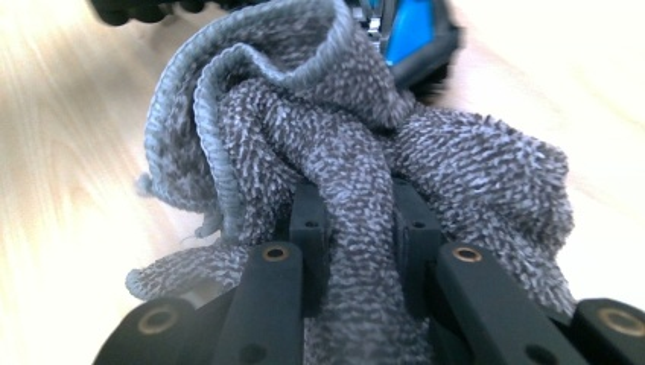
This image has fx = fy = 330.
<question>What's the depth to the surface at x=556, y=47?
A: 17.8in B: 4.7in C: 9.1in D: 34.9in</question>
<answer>B</answer>
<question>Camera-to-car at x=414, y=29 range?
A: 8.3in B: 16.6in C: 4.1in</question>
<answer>C</answer>
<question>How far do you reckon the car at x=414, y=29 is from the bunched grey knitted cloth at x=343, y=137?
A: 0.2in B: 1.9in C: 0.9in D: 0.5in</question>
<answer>B</answer>
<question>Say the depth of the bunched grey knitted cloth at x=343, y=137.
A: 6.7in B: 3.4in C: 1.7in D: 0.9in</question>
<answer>B</answer>
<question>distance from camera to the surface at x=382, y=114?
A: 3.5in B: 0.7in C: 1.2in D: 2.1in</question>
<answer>A</answer>
